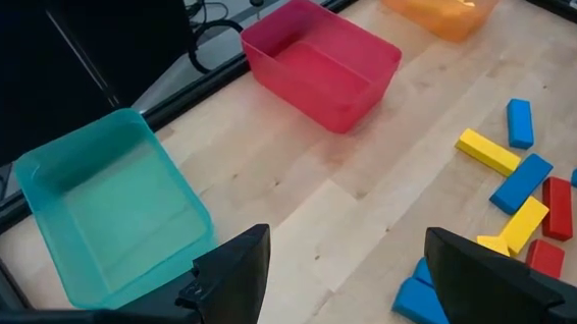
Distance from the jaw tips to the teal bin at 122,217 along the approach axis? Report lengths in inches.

9.1 inches

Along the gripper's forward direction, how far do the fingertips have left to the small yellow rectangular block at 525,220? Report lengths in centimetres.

23.7 centimetres

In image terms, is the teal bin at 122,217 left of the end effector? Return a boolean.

true

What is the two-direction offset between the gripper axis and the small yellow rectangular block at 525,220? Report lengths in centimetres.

22.3 centimetres to the right, 10.6 centimetres down

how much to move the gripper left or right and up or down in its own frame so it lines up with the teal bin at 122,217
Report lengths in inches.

8.8 inches to the left, 3.9 inches down

